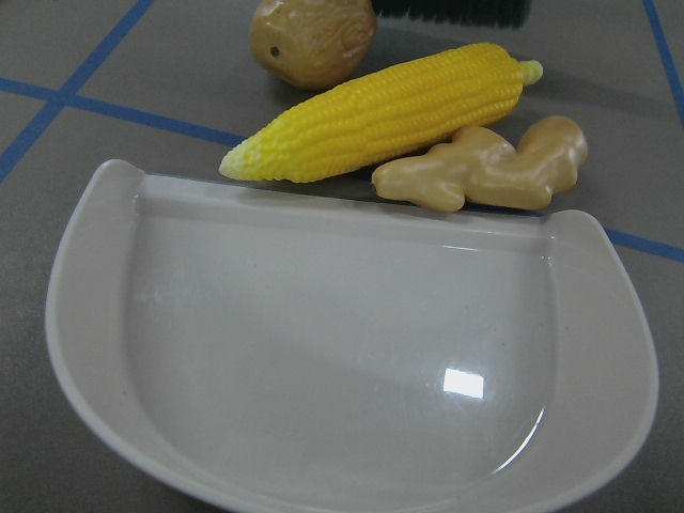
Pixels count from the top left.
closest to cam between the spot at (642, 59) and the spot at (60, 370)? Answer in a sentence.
That's the spot at (60, 370).
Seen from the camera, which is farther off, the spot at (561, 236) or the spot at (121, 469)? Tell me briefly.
the spot at (561, 236)
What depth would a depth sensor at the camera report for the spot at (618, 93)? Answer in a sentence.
I'd say 36.1 centimetres.
